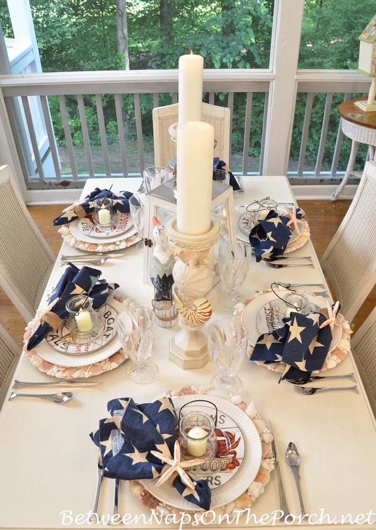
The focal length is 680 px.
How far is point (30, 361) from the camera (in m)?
1.846
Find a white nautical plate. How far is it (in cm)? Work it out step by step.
Location: (217, 467)
Edges: (189, 509), (244, 413)
Size in pixels = √((244 − 189)² + (509 − 413)²) = 111 px
Physical size ≈ 25.4 cm
Depth = focal length × physical size / size in pixels = 680 × 25.4 / 111 = 155.6 cm
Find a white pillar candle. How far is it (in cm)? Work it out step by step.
Location: (194, 177)
Edges: (193, 234), (196, 121)
Size in pixels = √((196 − 193)² + (234 − 121)²) = 113 px
Physical size ≈ 24.9 cm
Depth = focal length × physical size / size in pixels = 680 × 24.9 / 113 = 149.8 cm
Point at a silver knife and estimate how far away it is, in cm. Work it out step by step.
Location: (280, 481)
Edges: (270, 422), (283, 521)
Size in pixels = √((283 − 270)² + (521 − 422)²) = 100 px
Physical size ≈ 22.2 cm
Depth = focal length × physical size / size in pixels = 680 × 22.2 / 100 = 151.0 cm
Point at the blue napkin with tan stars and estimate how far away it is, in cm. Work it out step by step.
Location: (139, 444)
Edges: (108, 410), (209, 507)
Size in pixels = √((209 − 108)² + (507 − 410)²) = 140 px
Physical size ≈ 32.1 cm
Depth = focal length × physical size / size in pixels = 680 × 32.1 / 140 = 155.9 cm
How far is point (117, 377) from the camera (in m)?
1.816
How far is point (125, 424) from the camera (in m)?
1.568
